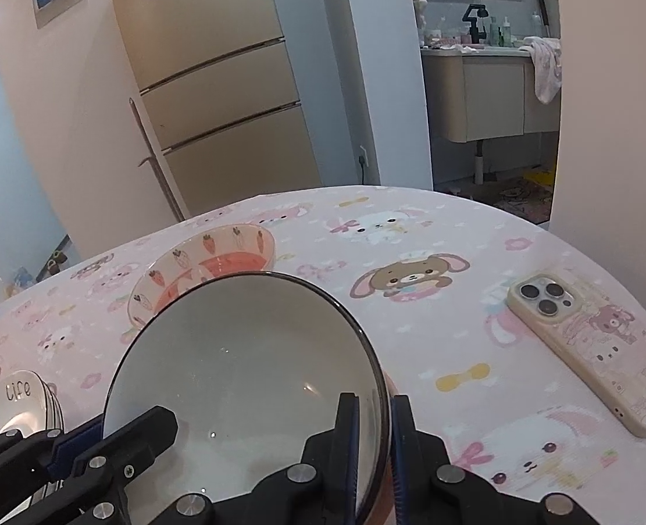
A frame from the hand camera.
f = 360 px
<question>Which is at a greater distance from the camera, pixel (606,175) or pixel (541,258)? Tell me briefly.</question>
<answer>Comparing pixel (541,258) and pixel (606,175), the more distant object is pixel (606,175).</answer>
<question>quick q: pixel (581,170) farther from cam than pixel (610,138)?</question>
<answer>Yes.</answer>
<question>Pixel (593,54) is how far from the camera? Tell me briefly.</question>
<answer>The distance from the camera to pixel (593,54) is 25.8 centimetres.</answer>
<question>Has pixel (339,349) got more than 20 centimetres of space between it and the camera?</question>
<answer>No.</answer>
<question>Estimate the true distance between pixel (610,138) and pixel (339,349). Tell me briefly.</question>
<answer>Going straight from pixel (610,138) to pixel (339,349) covers 38.6 centimetres.</answer>
